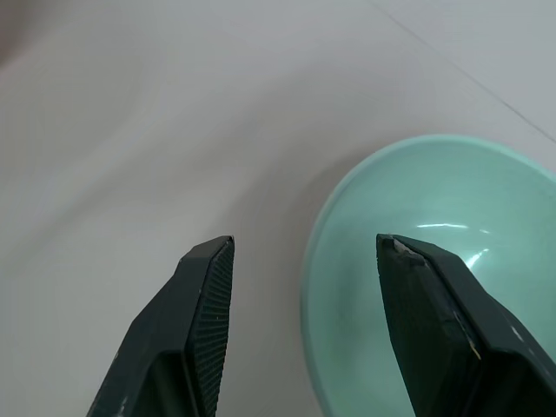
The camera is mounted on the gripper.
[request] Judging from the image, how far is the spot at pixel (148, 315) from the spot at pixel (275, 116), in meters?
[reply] About 0.162m.
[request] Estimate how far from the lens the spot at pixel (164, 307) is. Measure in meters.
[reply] 0.065m or so.
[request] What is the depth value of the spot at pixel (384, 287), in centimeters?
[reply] Maybe 9.8cm.
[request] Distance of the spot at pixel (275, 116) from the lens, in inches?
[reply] Roughly 8.1in.
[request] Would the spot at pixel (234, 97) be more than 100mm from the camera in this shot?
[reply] Yes.
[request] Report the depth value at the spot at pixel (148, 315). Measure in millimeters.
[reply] Its depth is about 64mm.
